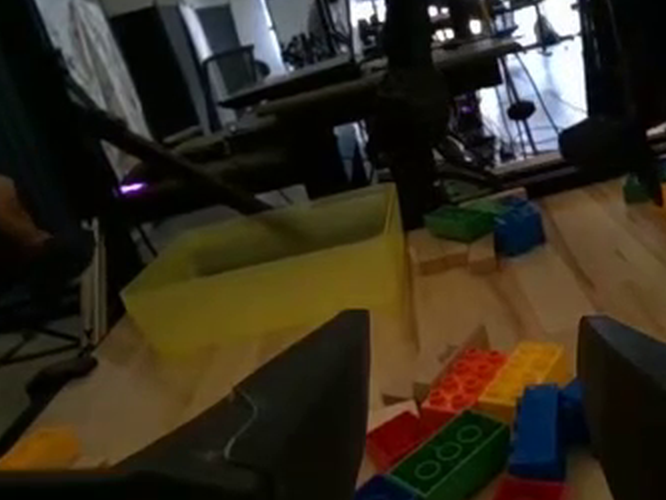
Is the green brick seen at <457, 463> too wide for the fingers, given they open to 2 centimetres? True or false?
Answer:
True.
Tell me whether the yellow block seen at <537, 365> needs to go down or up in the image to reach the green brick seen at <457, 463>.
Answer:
Down.
